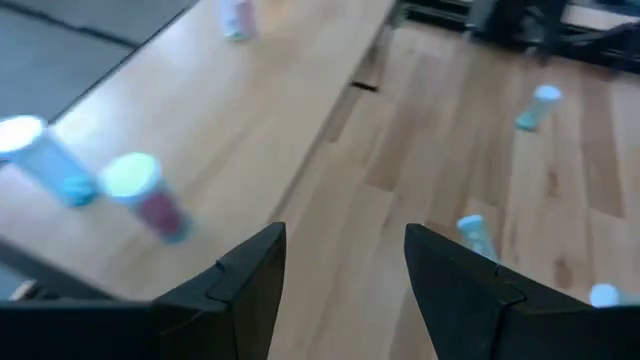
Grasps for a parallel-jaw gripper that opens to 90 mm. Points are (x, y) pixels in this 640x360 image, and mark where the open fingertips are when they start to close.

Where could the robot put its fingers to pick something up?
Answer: [[459, 246], [486, 219]]

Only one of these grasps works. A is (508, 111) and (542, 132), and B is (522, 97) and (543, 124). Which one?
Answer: B

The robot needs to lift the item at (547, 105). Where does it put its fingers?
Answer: [[520, 101], [551, 117]]

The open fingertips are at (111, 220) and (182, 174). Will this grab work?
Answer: Yes

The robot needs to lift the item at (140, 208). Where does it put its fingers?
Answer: [[113, 226], [191, 183]]

